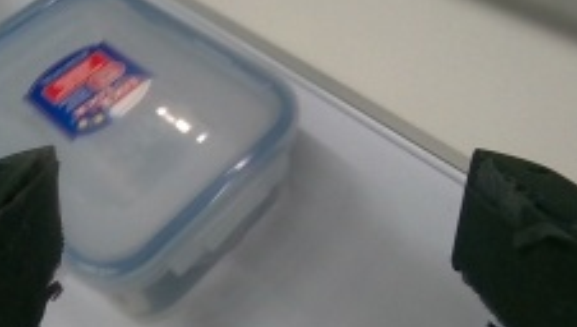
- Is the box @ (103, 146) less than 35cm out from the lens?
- yes
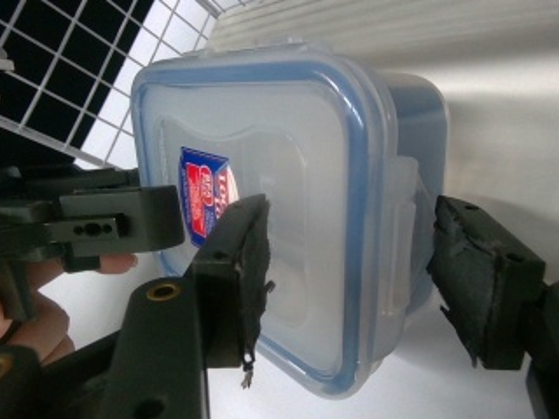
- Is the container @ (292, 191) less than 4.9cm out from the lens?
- no
